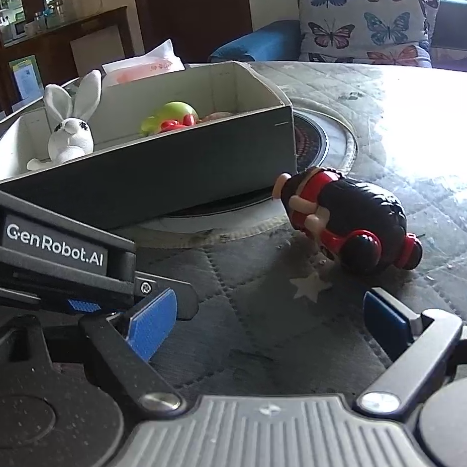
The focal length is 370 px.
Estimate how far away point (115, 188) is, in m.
0.269
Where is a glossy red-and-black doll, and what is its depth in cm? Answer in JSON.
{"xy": [358, 220], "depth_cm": 19.3}
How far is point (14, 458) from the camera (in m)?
0.035
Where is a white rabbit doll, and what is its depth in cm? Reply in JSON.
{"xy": [70, 142], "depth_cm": 33.2}
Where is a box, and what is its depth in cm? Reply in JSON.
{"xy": [131, 180], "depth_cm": 26.9}
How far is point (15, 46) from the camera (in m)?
1.900
